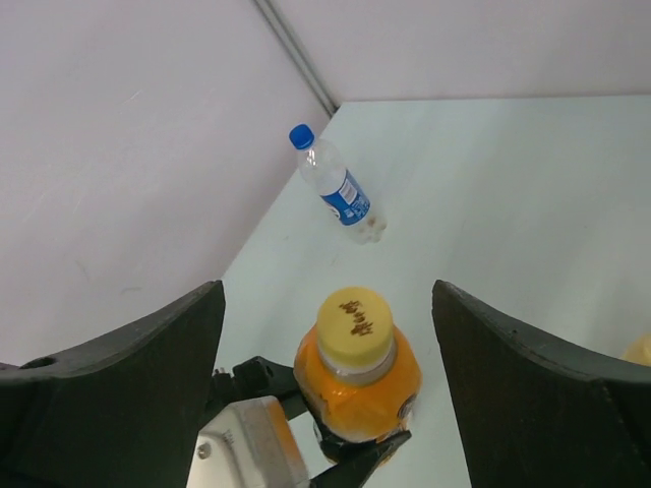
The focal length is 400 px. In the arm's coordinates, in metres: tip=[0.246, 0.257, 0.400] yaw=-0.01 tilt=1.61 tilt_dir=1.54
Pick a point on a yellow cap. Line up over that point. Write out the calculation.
Yellow cap: at (353, 319)
Spot straight below the gripper: (341, 305)
Error right in the image ≈ 0.004 m
Error up in the image ≈ -0.006 m
Image right, in the arm's axes = (cos(yaw), sin(yaw)) = (cos(-0.01), sin(-0.01)) = (1.000, -0.010)
Image up, in the arm's axes = (-sin(yaw), cos(yaw)) = (0.010, 1.000)
Move = error right × image right + error up × image up = 0.004 × (1.000, -0.010) + (-0.006) × (0.010, 1.000) = (0.004, -0.006) m
Target = tip + move = (0.246, 0.257) + (0.004, -0.006) = (0.250, 0.251) m
Length of the move = √(0.004² + (-0.006)²) = 0.007 m
Lined up before moving (within 0.02 m)? 0.007 < 0.02, so yes
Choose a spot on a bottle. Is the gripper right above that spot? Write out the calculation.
Bottle: at (321, 167)
Spot straight below the gripper: (341, 305)
Error right in the image ≈ -0.117 m
Error up in the image ≈ 0.358 m
Image right, in the arm's axes = (cos(yaw), sin(yaw)) = (cos(-0.01), sin(-0.01)) = (1.000, -0.010)
Image up, in the arm's axes = (-sin(yaw), cos(yaw)) = (0.010, 1.000)
Move = error right × image right + error up × image up = -0.117 × (1.000, -0.010) + 0.358 × (0.010, 1.000) = (-0.113, 0.359) m
Target = tip + move = (0.246, 0.257) + (-0.113, 0.359) = (0.133, 0.616) m
Length of the move = √((-0.113)² + 0.359²) = 0.376 m
Lined up (within 0.02 m)? 0.376 ≥ 0.02, so no
